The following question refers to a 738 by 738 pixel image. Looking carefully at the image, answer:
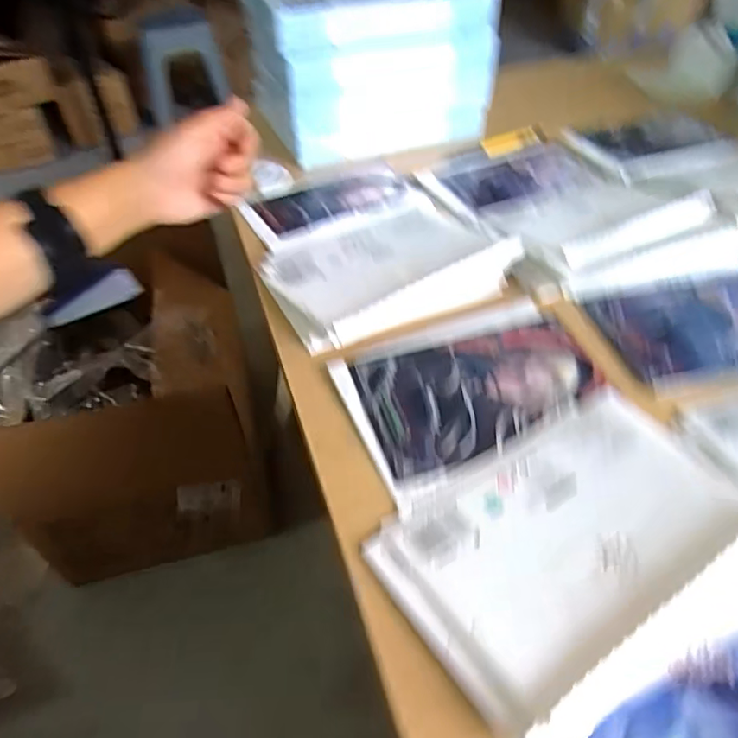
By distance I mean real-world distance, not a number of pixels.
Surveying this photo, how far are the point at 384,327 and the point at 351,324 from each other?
0.04m

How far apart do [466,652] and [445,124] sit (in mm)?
584

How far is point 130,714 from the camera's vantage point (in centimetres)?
87.5

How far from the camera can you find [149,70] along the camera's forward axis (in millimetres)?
2292

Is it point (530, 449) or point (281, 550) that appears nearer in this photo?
point (530, 449)

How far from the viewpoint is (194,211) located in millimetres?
478

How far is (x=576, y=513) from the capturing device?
0.31m

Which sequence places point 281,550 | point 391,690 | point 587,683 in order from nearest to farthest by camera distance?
point 587,683
point 391,690
point 281,550

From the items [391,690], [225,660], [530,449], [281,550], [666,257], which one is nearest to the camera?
[391,690]

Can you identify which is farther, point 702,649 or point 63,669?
point 63,669

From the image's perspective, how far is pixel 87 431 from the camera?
32.08 inches

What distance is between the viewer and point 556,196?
1.951 feet

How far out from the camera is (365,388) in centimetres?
39.6

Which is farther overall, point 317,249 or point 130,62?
point 130,62

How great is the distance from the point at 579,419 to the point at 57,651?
1.01 metres

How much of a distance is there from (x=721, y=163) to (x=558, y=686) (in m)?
0.64

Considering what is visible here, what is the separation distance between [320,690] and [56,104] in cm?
236.9

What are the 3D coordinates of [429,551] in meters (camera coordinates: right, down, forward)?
(0.033, 0.099, 0.304)

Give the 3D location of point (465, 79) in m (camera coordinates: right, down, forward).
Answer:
(0.108, -0.324, 0.623)

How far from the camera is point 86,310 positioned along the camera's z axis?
0.42 metres

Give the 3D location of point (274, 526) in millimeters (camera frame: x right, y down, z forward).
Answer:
(-199, 332, 1173)

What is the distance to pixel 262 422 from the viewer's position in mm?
1125

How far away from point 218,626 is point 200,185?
2.557ft
